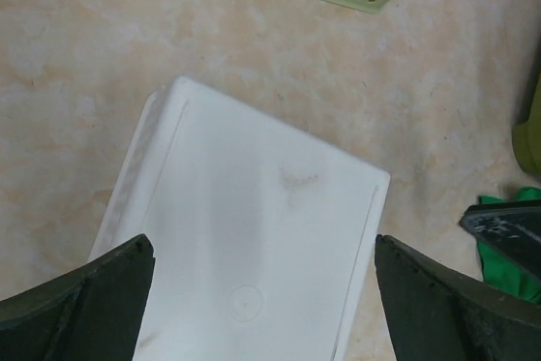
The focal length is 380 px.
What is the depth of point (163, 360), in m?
0.232
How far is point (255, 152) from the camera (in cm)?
26.5
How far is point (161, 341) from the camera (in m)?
0.232
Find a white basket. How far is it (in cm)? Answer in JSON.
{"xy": [258, 216], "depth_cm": 26.5}
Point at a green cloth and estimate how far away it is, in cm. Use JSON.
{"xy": [501, 274], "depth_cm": 46.9}
